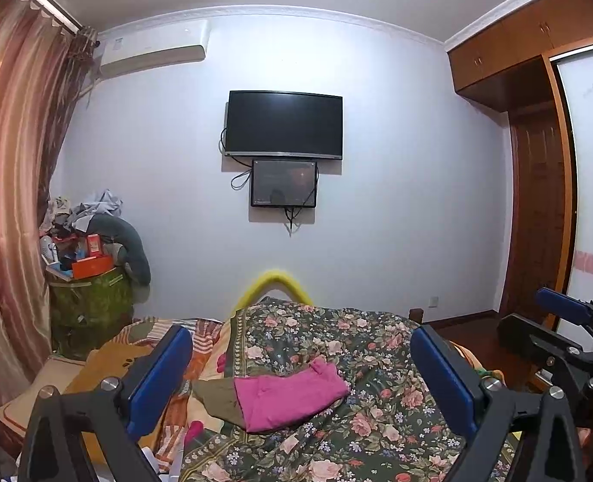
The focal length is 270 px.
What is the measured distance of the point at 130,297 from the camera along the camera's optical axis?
1.516 metres

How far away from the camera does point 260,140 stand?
1532 millimetres

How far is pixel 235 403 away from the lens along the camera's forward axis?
1.823 ft

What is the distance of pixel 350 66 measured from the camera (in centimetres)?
160.5

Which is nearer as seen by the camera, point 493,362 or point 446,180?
point 493,362

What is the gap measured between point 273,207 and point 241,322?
88.1cm

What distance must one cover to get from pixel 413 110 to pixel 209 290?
198.2 cm

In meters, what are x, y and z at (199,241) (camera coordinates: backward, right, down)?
(-1.630, -0.626, -0.003)

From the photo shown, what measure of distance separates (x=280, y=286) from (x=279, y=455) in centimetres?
133.0

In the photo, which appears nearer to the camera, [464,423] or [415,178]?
[464,423]

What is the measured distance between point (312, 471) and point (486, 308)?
2.600 metres

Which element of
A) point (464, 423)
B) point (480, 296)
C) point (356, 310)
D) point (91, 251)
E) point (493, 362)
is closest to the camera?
point (464, 423)

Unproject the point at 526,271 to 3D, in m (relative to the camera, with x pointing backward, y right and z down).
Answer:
(-1.676, 2.042, 0.245)

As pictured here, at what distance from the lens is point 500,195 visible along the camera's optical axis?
1.934 meters

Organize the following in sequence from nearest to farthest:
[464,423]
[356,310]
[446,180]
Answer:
[464,423] → [356,310] → [446,180]

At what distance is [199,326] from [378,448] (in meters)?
0.898

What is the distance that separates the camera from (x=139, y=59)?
4.282 ft

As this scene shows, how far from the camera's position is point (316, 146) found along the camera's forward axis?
1584 millimetres

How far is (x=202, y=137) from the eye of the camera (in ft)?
5.094

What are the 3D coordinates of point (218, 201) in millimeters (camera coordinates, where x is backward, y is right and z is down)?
(-1620, -495, -252)

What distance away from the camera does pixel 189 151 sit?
5.094 feet

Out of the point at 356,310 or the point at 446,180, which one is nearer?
the point at 356,310

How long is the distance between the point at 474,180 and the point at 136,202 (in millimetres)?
2629
